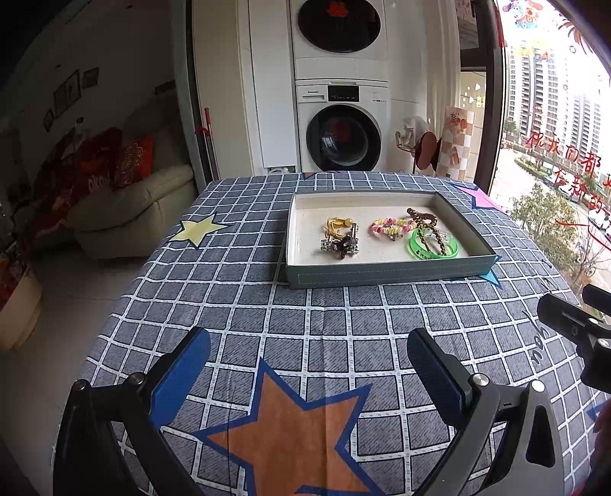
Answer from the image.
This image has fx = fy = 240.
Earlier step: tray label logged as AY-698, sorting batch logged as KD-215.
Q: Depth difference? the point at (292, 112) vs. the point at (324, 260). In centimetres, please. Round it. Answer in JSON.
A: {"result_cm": 98}
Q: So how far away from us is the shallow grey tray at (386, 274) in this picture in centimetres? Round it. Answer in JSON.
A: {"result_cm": 27}
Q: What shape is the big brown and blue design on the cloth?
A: A star
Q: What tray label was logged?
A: AY-698
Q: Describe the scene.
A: A table with a checked, star-patterned cloth holds a shallow tray with small pieces of jewellery in it. Behind it are two stacked white laundry machines, with a sofa in a dim room to the left and a window onto tall buildings on the right. Dark gripper jaws reach in from the bottom of the view.
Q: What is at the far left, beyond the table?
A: It is a light-coloured sofa with red cushions on it.
